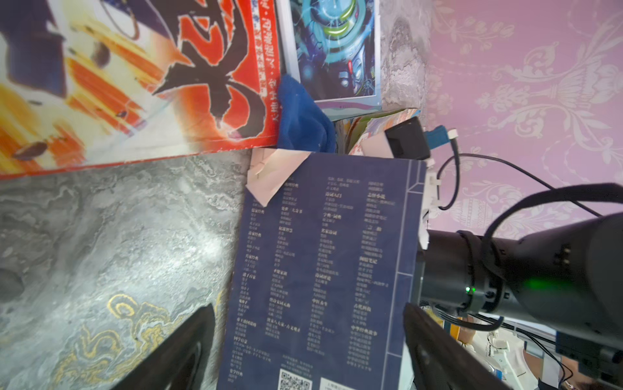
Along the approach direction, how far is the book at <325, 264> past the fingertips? Approx. 5.3 cm.
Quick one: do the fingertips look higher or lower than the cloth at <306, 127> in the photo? The fingertips are lower in the photo.
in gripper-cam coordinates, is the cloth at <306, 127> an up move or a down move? Go up to aim at the cloth at <306, 127>.
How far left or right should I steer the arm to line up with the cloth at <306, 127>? Should be 0.3 cm left.
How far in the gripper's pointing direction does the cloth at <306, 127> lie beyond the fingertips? That'd be 13.5 cm.
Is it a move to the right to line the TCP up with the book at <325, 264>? Yep.
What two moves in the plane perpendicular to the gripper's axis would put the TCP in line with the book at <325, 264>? It's 1.1 cm right and 2.4 cm down.
